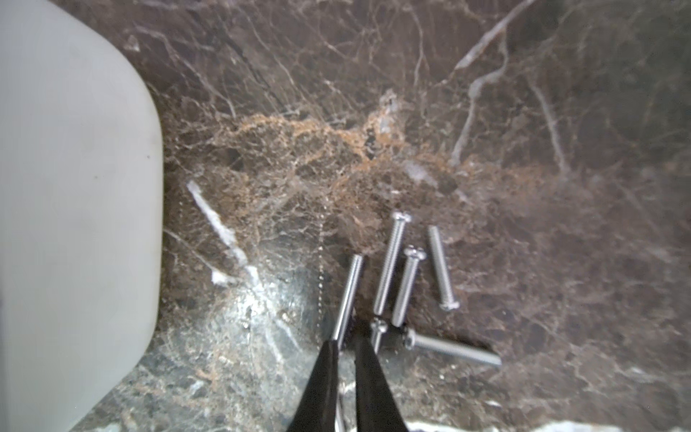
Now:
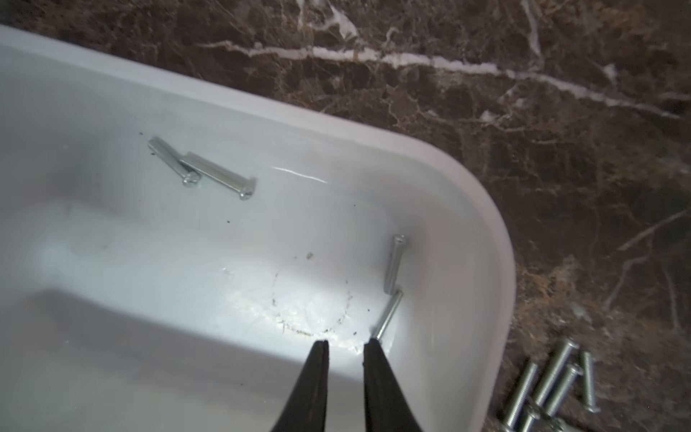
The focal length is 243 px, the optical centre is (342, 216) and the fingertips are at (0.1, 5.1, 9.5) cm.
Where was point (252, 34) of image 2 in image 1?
out of view
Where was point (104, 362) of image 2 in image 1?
out of view
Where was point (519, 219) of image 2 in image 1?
[302, 51]
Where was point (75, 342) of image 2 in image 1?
out of view
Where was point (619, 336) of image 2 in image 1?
[481, 199]
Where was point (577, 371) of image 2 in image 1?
[416, 255]
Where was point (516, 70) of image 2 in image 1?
out of view
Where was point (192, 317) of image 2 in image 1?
out of view
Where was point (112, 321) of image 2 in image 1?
out of view
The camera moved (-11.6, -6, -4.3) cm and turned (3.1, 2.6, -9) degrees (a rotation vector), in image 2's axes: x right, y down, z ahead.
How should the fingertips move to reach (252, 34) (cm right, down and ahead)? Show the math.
Match in image 1: out of view, so can't triangulate
Depth ≈ 14.0 cm
Right of the camera ≈ -5.2 cm
Down from the camera ≈ -9.8 cm
Offset = (right, down, depth) - fingertips = (-5.2, -9.8, 14.0) - (0.1, 5.1, 9.5) = (-5.3, -14.9, 4.5) cm
Between the fingers? no
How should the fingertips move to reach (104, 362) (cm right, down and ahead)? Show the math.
Match in image 1: out of view, so can't triangulate
Depth ≈ 14.1 cm
Right of the camera ≈ -13.9 cm
Down from the camera ≈ 7.9 cm
Offset = (right, down, depth) - fingertips = (-13.9, 7.9, 14.1) - (0.1, 5.1, 9.5) = (-14.0, 2.8, 4.6) cm
Between the fingers? no
